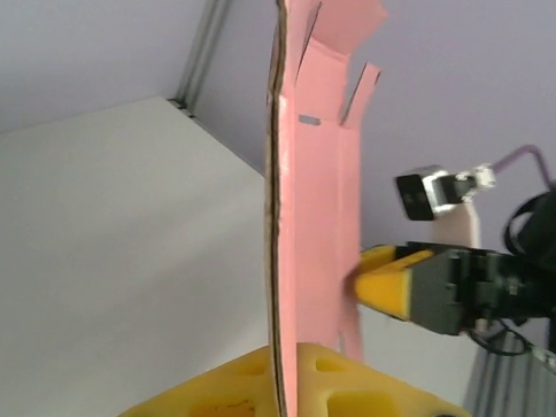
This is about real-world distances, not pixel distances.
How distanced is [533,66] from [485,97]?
0.067 metres

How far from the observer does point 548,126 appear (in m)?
0.588

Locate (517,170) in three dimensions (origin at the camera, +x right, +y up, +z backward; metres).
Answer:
(0.334, 0.053, -0.625)

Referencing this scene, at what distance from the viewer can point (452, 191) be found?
0.326 meters

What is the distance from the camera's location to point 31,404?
15.08 inches

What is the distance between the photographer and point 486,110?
617 mm

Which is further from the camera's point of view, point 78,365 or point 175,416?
point 78,365

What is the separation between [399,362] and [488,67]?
1.341 ft

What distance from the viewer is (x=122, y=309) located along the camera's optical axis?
18.84 inches

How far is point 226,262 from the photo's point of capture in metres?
0.591

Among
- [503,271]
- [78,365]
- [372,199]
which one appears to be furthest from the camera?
[372,199]

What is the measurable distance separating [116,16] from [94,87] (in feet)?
0.362

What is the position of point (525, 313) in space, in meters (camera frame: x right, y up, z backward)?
(0.163, -0.069, -0.295)

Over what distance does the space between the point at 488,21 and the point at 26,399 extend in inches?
26.11

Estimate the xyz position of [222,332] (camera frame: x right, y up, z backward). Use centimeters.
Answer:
(-6.3, -14.1, -51.3)

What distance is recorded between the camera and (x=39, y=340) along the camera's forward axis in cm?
42.1

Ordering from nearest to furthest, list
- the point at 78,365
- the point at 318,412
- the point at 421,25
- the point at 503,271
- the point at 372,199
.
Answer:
the point at 318,412 → the point at 503,271 → the point at 78,365 → the point at 421,25 → the point at 372,199

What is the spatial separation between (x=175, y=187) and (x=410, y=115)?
1.191 ft

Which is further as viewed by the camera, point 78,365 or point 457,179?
point 78,365

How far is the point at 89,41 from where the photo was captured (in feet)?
1.920

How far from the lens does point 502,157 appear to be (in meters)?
0.632

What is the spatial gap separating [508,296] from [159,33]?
613mm

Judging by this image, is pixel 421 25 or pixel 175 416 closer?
pixel 175 416
